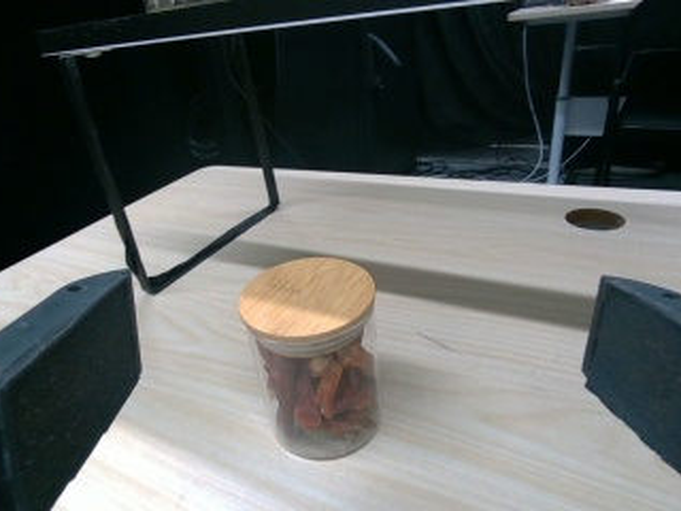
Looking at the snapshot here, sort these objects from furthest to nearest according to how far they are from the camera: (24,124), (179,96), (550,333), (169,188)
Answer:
(179,96) → (24,124) → (169,188) → (550,333)

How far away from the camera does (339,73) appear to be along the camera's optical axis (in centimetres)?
168.5

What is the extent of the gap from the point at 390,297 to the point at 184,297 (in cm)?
17.7

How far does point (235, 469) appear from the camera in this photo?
240 mm

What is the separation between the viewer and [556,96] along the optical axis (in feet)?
6.52

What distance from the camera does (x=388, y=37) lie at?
5.844 feet

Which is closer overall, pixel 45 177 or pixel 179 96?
pixel 45 177

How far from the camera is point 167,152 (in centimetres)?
158.6

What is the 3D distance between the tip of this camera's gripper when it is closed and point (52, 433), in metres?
0.07

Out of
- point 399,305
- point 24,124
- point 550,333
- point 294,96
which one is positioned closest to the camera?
point 550,333

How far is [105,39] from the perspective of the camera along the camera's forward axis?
28.1 centimetres

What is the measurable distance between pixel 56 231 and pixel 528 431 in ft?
4.21

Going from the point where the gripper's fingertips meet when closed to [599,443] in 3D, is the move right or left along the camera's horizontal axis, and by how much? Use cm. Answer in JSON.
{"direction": "right", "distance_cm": 12.6}

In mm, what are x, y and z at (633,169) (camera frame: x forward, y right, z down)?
(2062, 1268, -375)

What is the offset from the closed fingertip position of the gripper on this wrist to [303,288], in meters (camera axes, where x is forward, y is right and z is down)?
(0.117, -0.022, 0.010)

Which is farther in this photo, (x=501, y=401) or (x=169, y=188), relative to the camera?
(x=169, y=188)

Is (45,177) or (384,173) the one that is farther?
(384,173)

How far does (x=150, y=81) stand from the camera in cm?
148.2

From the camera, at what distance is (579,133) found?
182.6 cm

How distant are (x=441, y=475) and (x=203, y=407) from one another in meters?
0.14

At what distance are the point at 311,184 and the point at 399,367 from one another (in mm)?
366

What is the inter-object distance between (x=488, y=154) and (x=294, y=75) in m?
1.06

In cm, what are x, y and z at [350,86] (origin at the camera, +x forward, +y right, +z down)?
(169.4, 3.4, -62.0)

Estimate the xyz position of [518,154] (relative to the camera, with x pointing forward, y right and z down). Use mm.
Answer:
(2226, 838, -478)

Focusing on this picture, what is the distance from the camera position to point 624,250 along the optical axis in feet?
1.29

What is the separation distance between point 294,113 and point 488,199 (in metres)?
1.44

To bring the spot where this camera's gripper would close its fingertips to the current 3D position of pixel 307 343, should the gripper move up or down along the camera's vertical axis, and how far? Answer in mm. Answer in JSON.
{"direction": "down", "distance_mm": 32}
